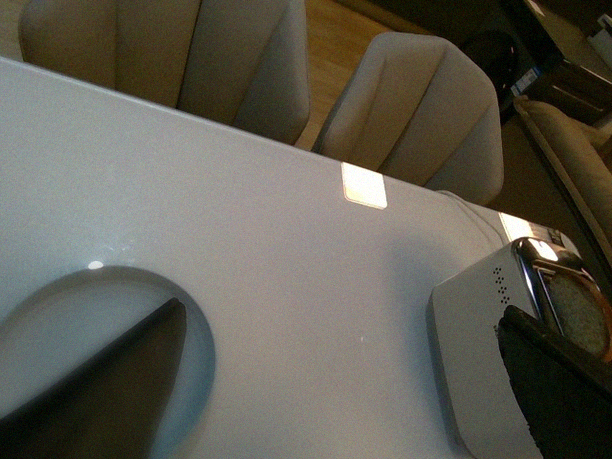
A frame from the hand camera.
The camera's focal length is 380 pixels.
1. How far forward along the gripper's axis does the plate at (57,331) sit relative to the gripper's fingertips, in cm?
19.6
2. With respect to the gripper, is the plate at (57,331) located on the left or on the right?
left
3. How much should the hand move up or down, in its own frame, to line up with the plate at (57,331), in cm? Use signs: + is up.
-19.8
